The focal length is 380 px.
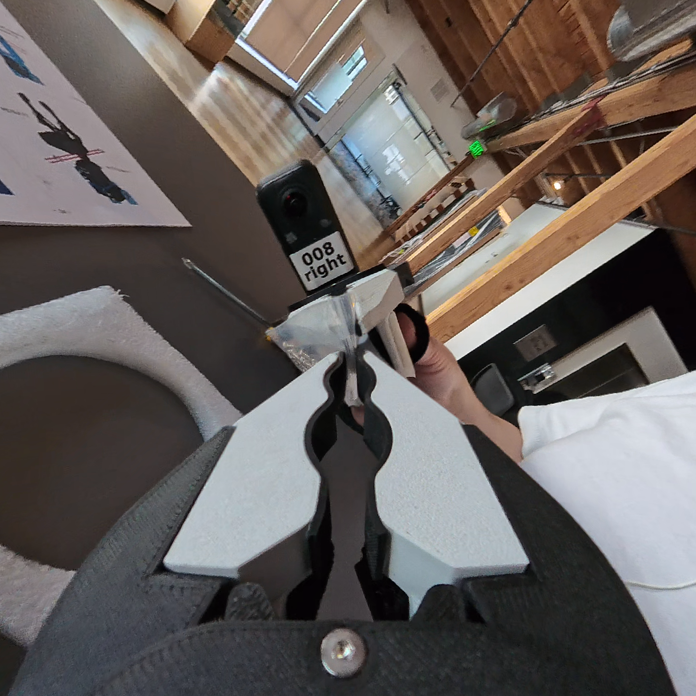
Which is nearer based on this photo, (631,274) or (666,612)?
(666,612)

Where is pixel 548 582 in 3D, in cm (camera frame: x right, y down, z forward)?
(3.3, 3.9, 5.7)

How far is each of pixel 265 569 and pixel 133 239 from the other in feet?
0.783

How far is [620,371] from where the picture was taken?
4896 millimetres

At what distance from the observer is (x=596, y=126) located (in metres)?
3.862

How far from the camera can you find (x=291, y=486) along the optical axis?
7.6cm

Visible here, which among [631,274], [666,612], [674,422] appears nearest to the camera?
[666,612]

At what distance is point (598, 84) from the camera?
4.485 metres

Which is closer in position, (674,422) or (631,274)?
(674,422)

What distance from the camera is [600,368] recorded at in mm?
4904

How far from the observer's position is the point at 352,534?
22.6cm

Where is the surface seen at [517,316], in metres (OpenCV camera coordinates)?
(2.153, -0.351, 4.838)

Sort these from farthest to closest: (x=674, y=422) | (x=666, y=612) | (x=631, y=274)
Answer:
(x=631, y=274)
(x=674, y=422)
(x=666, y=612)

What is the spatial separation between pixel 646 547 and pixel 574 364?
5.487 meters

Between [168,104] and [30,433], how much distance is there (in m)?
0.424

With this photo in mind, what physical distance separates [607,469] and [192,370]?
0.271 meters

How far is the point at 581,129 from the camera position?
12.803 feet

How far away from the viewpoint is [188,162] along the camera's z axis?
15.21 inches

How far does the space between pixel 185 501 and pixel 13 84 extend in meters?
0.302

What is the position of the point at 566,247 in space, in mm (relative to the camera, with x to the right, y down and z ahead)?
(1224, -534, 2174)

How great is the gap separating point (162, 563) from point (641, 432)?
31.6 cm

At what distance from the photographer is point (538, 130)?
5.292 meters
